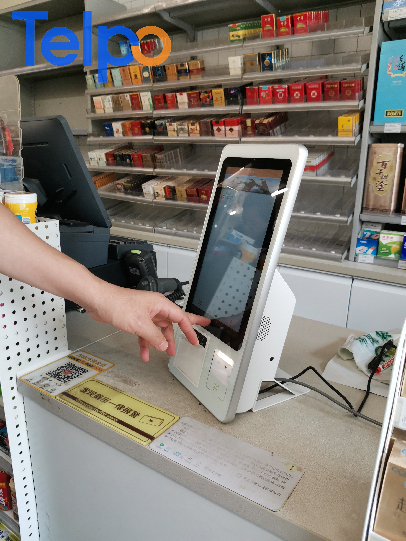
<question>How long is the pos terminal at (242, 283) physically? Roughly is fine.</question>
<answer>39 cm</answer>
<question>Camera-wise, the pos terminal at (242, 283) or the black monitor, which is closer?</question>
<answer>The pos terminal</answer>
